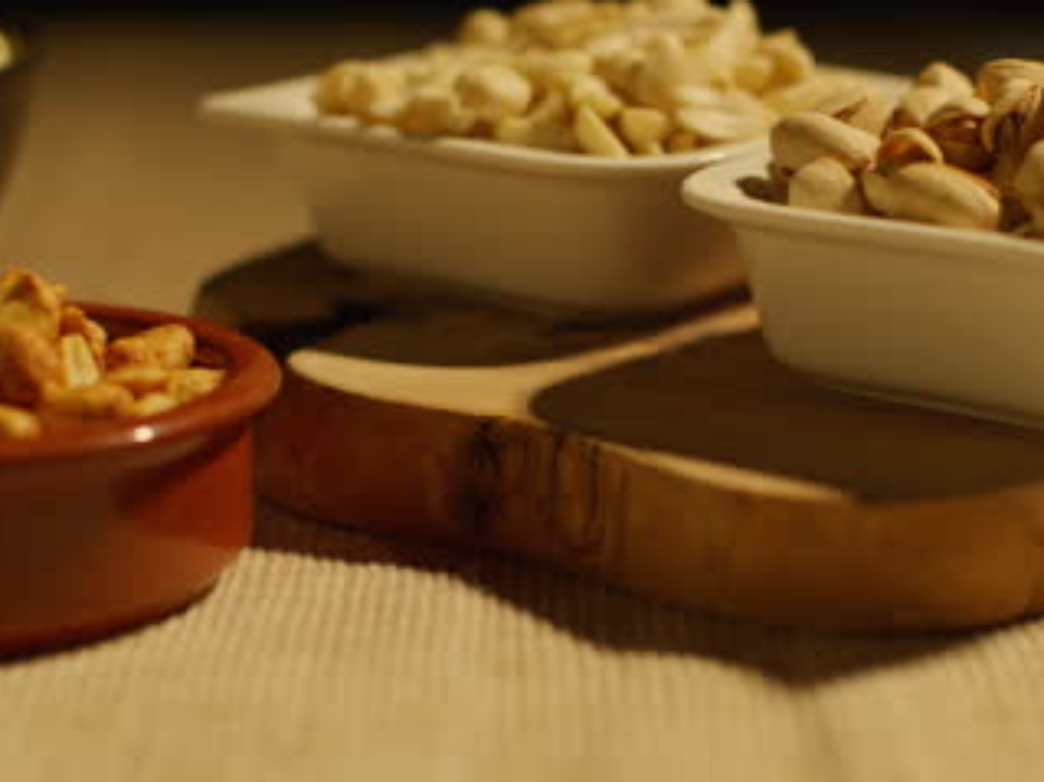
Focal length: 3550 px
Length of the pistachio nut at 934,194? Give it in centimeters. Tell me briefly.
The overall length of the pistachio nut at 934,194 works out to 2.0 centimetres.
